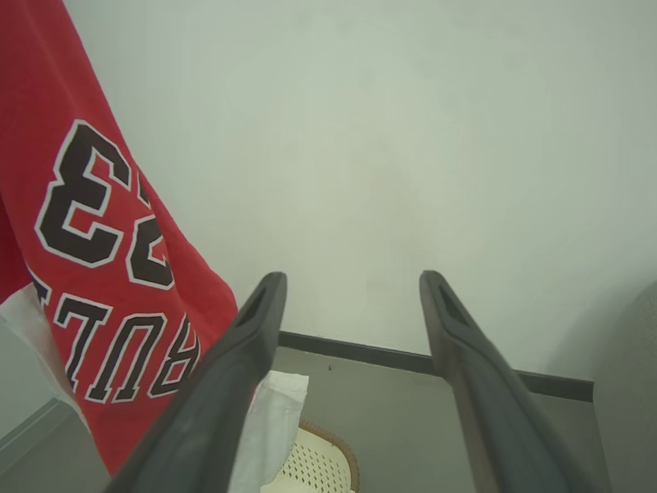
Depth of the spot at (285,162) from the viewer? 61.2 cm
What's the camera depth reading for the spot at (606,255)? 42.9 cm
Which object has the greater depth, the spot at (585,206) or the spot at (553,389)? The spot at (553,389)
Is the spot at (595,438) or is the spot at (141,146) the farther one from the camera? The spot at (141,146)
